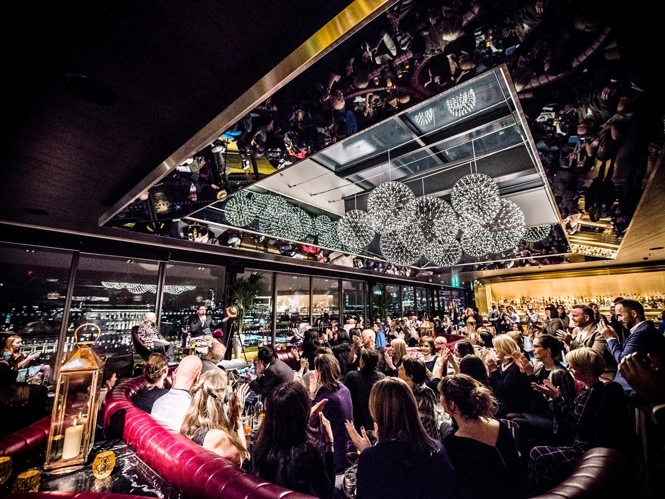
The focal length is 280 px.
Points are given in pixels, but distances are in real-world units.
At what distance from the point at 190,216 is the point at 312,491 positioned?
4.90 meters

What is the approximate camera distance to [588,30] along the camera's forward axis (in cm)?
164

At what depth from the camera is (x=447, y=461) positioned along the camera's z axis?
57.9 inches

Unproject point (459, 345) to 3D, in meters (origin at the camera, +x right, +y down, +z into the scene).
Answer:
(1.78, 1.33, 3.91)

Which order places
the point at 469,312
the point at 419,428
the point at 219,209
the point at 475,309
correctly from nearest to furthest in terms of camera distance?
the point at 419,428
the point at 219,209
the point at 469,312
the point at 475,309

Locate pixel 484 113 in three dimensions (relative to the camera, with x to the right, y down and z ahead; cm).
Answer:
(226, -202, 414)

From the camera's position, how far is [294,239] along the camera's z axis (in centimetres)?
706

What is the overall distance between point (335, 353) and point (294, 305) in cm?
511

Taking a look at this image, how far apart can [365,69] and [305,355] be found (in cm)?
528

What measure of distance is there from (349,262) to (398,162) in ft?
14.2

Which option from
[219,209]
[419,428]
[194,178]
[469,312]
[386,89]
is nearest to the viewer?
[419,428]

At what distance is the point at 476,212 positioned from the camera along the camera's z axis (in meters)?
3.97

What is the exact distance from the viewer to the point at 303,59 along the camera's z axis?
5.09 ft

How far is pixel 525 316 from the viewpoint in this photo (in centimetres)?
1293

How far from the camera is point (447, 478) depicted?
1.41 metres

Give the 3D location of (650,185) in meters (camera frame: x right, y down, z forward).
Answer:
(3.70, -0.74, 3.21)

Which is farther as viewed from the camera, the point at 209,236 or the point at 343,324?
the point at 343,324

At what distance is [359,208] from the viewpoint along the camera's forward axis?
7530mm

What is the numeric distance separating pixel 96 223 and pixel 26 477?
14.1 feet

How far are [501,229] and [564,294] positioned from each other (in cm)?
1108

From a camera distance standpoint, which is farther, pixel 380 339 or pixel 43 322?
pixel 380 339

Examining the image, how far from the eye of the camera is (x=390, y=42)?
1670mm

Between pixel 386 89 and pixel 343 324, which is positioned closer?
pixel 386 89
